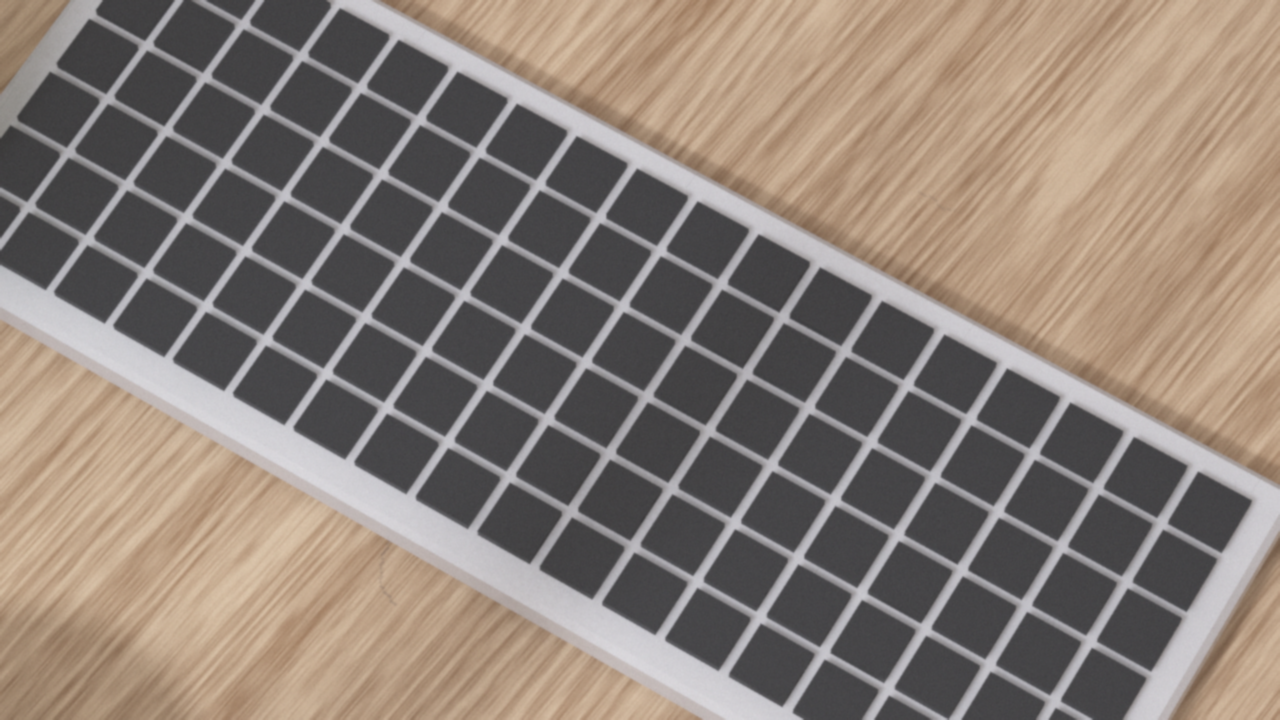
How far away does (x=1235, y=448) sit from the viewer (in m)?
1.199

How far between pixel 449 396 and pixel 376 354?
2.3 centimetres

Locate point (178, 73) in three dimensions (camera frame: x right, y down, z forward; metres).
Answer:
(-0.125, -0.078, 1.229)

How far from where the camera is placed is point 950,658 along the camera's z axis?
115.8cm

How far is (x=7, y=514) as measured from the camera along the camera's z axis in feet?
3.922

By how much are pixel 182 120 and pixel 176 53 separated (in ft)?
0.068

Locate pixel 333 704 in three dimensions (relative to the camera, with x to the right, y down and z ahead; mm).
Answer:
(-79, 89, 1173)

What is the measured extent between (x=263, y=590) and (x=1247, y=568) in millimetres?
256

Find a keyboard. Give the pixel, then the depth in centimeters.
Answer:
[601,377], 119.1 centimeters

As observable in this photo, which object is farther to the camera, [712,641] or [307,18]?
[307,18]

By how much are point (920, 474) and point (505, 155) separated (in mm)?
144

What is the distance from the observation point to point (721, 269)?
3.947ft

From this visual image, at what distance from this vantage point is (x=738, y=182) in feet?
4.043

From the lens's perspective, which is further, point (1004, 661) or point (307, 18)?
point (307, 18)

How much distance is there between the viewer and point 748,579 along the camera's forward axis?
1.167 metres

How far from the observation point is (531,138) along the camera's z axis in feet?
4.001

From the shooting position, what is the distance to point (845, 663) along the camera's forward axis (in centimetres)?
116.1
